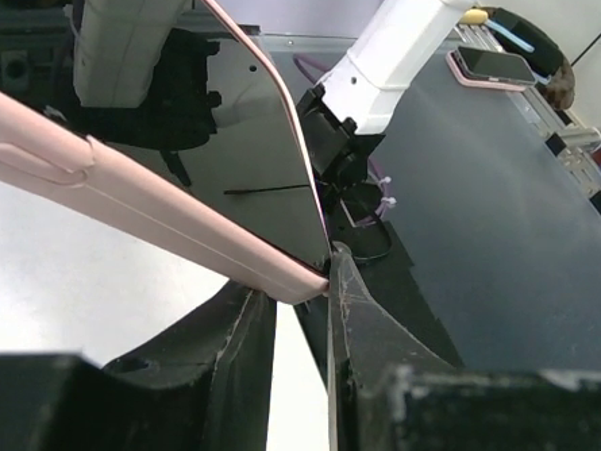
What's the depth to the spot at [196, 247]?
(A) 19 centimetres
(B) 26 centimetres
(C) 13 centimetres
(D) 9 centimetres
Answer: (D) 9 centimetres
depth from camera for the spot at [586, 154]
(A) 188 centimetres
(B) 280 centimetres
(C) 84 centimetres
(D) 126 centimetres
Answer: (C) 84 centimetres
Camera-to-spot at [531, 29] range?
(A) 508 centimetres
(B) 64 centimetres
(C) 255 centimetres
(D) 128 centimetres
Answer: (D) 128 centimetres
